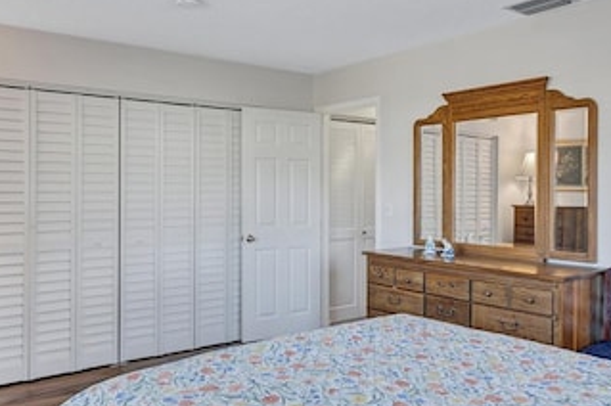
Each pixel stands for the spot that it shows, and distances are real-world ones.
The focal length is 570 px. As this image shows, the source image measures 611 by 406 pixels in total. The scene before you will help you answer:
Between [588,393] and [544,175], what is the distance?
200 centimetres

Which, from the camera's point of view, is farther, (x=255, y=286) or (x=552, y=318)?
(x=255, y=286)

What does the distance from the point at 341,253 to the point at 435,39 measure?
7.61 ft

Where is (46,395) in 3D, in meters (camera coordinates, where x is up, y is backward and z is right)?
(-1.20, -3.67, -1.60)

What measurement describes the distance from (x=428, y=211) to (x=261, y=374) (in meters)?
2.58

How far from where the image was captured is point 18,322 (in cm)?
387

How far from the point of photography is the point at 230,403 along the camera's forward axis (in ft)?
5.09

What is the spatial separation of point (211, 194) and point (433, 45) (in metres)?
2.06

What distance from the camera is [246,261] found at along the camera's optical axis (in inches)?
185

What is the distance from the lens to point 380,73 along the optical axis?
4490 millimetres

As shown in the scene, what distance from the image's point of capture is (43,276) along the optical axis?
394 centimetres

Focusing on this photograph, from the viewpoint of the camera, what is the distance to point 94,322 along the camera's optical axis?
414cm

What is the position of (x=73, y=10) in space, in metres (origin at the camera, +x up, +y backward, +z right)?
(1.12, -3.41, -1.34)

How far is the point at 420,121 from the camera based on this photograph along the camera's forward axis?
413cm

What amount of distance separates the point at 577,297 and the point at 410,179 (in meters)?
1.61

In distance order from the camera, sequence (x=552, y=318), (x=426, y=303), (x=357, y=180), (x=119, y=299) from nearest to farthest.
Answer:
(x=552, y=318) < (x=426, y=303) < (x=119, y=299) < (x=357, y=180)

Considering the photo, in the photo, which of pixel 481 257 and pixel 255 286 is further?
pixel 255 286

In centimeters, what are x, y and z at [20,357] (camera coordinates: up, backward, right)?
(-101, -387, -186)

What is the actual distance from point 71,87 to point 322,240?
2363 millimetres

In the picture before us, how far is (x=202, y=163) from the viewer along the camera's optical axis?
15.1 feet

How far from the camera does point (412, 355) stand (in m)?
1.99

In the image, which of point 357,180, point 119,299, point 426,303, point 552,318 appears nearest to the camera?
point 552,318

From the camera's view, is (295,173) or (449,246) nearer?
(449,246)
